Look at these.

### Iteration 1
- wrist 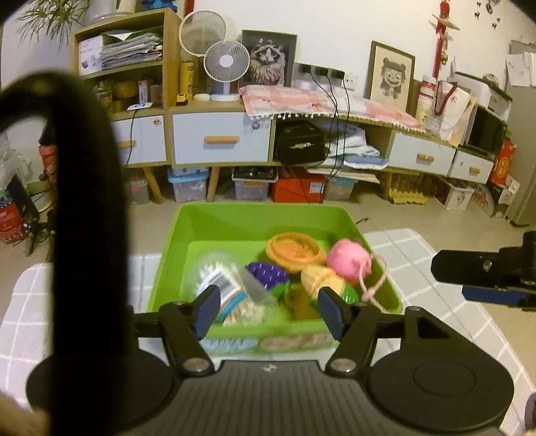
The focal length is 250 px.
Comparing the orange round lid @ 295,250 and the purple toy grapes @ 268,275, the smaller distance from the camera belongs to the purple toy grapes.
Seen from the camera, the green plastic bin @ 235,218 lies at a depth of 0.36 m.
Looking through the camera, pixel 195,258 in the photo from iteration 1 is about 0.35 m away.
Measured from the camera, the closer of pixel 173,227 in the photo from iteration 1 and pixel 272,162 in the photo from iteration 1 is pixel 173,227 in the photo from iteration 1.

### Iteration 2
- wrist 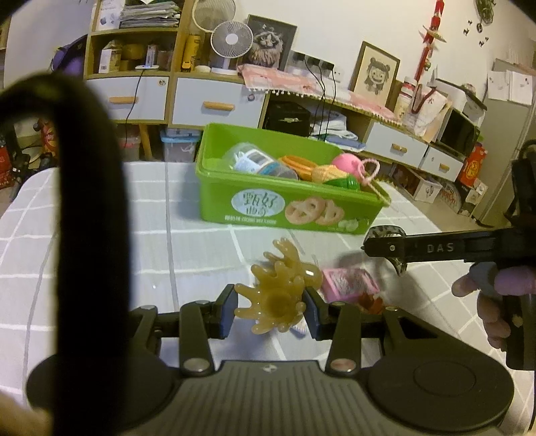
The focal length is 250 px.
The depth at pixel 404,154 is 1.22 m.
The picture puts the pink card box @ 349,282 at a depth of 0.24 m.
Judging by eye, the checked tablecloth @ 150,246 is 0.23 m from the camera.
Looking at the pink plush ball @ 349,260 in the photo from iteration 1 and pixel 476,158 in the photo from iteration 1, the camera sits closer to the pink plush ball @ 349,260 in the photo from iteration 1.
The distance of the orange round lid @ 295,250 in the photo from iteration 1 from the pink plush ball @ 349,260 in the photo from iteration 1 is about 0.09 m.
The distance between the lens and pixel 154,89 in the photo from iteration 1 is 0.79 m.
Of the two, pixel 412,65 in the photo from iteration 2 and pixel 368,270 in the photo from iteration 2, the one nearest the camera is pixel 368,270 in the photo from iteration 2.
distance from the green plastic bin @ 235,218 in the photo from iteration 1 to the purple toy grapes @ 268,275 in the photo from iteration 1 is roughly 0.12 m
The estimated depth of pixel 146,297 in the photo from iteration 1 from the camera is 0.28 m.
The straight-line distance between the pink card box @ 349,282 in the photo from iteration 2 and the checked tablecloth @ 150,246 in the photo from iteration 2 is 0.20 m.
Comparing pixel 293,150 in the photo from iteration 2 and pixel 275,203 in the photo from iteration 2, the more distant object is pixel 293,150 in the photo from iteration 2.
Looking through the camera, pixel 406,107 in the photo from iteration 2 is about 1.18 m away.
